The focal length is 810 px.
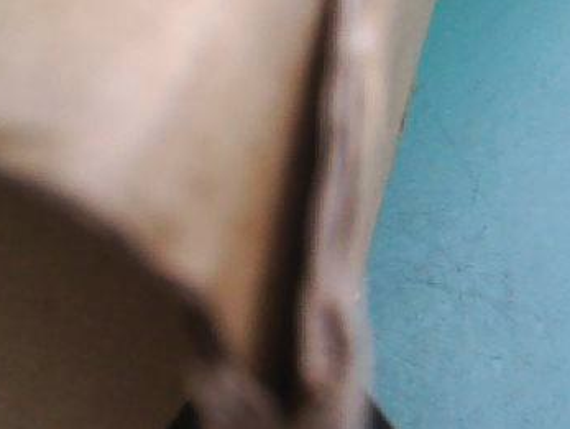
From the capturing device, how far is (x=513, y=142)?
0.804 feet

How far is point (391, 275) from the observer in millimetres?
230

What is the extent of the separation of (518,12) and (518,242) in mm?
80

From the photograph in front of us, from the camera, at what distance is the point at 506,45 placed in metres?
0.259

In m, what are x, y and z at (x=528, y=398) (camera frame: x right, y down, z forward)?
(0.063, 0.048, 0.216)

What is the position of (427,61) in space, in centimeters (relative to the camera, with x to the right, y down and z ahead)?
(4.5, -4.9, 25.7)

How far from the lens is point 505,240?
23.3 centimetres

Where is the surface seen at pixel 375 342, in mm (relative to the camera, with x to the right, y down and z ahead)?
(24, 35, 222)

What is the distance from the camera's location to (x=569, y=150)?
243 millimetres

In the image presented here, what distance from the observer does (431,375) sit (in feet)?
0.718

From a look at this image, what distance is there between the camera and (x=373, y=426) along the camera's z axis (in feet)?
0.311

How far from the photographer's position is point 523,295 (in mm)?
227

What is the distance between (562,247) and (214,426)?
16.4cm

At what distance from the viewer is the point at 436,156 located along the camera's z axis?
0.244 metres
